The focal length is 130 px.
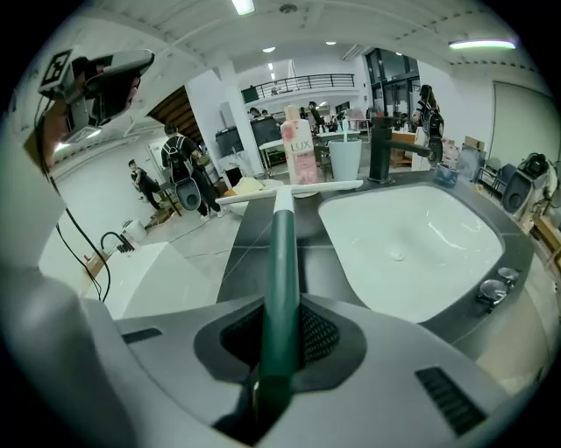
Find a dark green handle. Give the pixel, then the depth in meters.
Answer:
[282,254], 0.099 meters

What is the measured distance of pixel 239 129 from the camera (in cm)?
210.0

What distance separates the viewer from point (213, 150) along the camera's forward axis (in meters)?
2.55

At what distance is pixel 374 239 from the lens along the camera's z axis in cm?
20.1

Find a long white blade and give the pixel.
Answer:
[289,190]

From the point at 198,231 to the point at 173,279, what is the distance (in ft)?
4.56

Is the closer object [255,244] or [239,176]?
[255,244]

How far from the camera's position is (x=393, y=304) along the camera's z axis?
4.62 inches

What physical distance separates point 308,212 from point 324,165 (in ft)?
6.82

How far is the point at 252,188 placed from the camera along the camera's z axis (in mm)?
1966

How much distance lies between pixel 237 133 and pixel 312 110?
1583 mm

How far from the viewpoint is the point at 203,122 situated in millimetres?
2206

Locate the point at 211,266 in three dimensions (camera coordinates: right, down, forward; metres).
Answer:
(-0.793, 0.456, 1.351)

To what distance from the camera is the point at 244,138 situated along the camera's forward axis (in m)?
2.22

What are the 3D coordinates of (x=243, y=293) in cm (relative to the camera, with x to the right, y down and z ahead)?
(-5.8, 10.0, 17.9)

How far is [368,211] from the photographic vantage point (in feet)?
0.84

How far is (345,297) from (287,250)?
112 mm

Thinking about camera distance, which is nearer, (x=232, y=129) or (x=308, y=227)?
(x=308, y=227)

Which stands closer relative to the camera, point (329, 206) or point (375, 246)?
point (375, 246)
